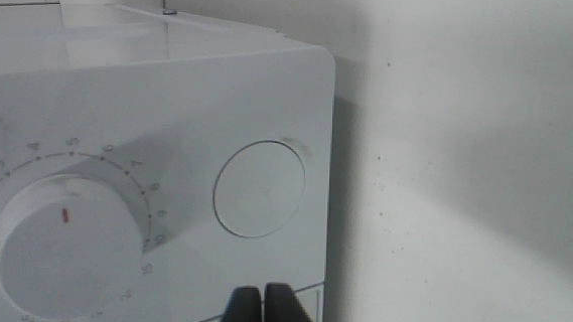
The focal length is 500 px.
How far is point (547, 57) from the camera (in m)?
0.12
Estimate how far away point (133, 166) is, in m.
0.15
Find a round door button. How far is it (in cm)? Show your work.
Location: (260, 188)
Edge pixels: (222, 226), (296, 152)
Span in the image = √((296 - 222)² + (226 - 152)²) = 105 px
Physical span ≈ 3.6 cm
Distance from the camera = focal length × physical span / span in the image = 500 × 3.6 / 105 = 17.1 cm
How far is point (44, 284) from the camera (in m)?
0.13
